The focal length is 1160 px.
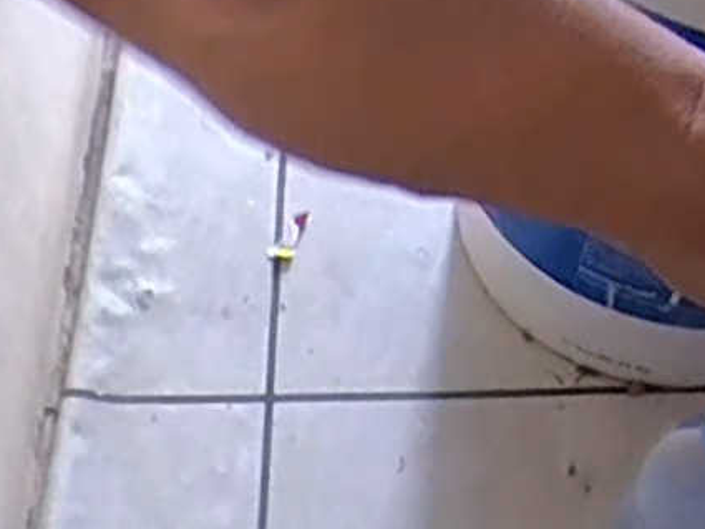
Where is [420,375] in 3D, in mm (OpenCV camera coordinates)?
(41, 68, 703)

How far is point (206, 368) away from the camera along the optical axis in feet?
2.321

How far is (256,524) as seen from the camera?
64.5 cm

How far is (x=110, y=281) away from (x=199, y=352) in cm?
7.0

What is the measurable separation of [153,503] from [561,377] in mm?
247

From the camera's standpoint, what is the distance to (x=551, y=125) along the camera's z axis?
204 millimetres

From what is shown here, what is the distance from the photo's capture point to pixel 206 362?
709 mm

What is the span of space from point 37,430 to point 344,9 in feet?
1.735

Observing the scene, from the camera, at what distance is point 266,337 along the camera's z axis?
71.5 centimetres

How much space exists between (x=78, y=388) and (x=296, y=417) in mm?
127

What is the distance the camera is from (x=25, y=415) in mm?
658

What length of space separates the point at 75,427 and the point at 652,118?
52.6 cm

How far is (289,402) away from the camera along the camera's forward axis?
68.9 centimetres

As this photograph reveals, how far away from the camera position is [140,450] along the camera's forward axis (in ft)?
2.202

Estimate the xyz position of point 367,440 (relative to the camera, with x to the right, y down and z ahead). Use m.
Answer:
(0.009, 0.102, 0.671)

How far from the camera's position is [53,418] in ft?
2.249

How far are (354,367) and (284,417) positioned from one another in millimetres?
55

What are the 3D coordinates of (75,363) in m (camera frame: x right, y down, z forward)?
(-0.162, 0.059, 0.702)
